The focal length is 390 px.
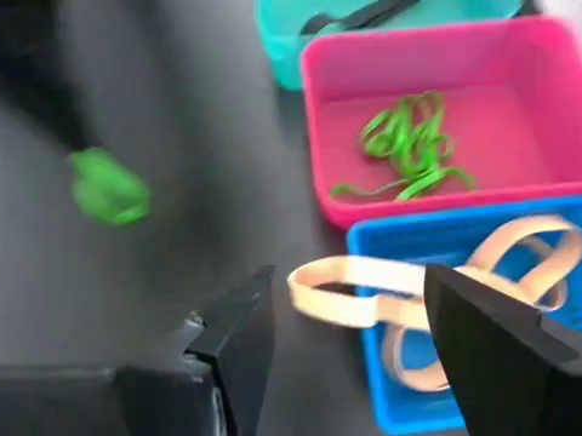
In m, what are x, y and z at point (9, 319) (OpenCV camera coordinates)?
(-0.197, 0.071, 0.283)

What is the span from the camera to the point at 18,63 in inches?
6.43

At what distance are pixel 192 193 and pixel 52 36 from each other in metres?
0.154

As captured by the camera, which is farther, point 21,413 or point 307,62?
point 307,62

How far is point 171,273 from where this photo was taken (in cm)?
28.7

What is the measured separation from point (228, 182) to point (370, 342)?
0.164m

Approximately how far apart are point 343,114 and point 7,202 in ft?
0.893

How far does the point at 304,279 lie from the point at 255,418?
160 mm

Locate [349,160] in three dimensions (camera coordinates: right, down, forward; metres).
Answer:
(0.046, -0.044, 0.304)

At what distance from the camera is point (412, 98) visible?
12.42 inches

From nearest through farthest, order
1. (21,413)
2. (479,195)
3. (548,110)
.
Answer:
(21,413), (479,195), (548,110)

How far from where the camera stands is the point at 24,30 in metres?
0.158

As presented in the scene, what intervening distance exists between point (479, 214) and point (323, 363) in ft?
0.447

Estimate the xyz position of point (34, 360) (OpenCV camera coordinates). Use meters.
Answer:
(-0.173, 0.096, 0.273)

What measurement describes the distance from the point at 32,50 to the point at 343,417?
25.2cm

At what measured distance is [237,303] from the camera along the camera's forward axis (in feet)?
0.267

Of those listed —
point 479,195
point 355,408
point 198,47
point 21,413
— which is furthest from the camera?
point 198,47

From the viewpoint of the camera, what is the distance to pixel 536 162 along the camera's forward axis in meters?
0.294

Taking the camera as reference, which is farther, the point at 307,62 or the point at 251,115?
the point at 251,115

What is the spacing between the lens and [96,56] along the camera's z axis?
360mm

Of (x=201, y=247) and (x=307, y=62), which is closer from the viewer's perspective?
(x=307, y=62)

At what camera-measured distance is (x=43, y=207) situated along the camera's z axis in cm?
31.1

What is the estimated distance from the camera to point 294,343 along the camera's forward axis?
0.265 meters
